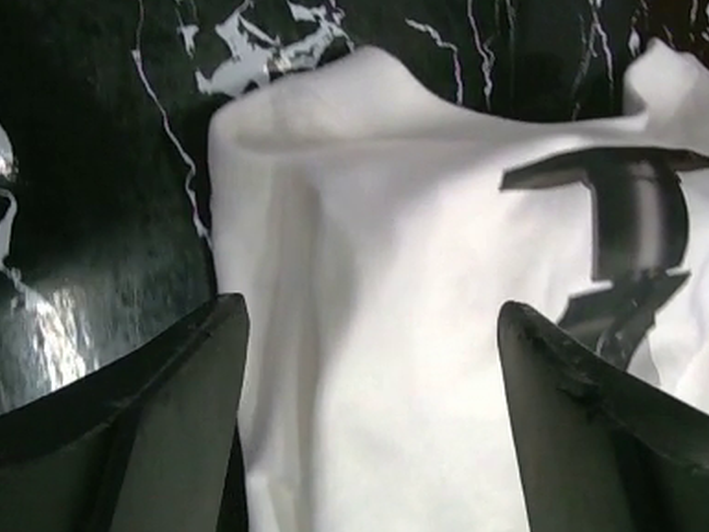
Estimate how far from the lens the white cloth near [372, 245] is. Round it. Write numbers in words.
Seventeen centimetres
